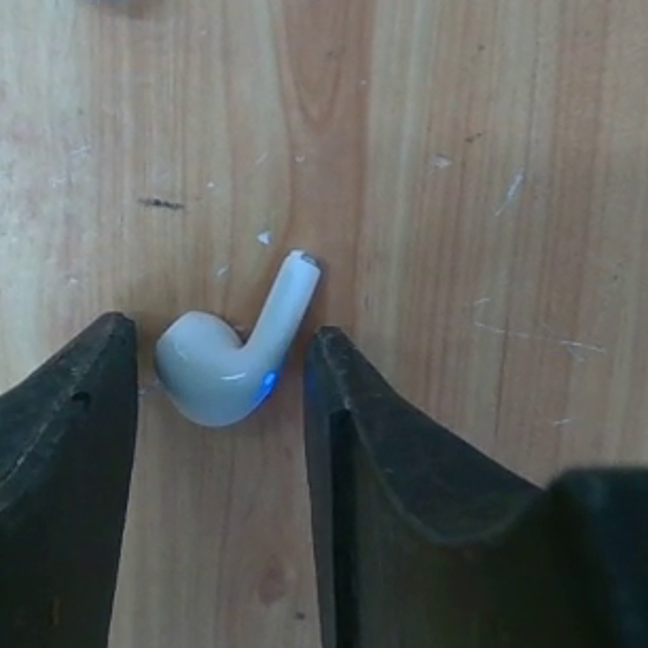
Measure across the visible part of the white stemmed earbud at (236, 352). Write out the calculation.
Actual size ≈ 2.6 cm
Edges: (169, 392), (304, 314)
Apparent size = √((304 − 169)² + (392 − 314)²) = 156 px
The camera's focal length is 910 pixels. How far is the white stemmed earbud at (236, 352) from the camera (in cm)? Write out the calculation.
Distance from the camera = focal length × actual size / apparent size = 910 × 2.6 / 156 = 15.2 cm
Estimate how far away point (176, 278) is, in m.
0.151
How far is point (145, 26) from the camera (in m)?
0.141
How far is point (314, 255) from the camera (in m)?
0.149
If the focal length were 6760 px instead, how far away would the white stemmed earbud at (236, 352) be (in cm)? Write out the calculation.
Distance from the camera = focal length × actual size / apparent size = 6760 × 2.6 / 156 = 112.7 cm
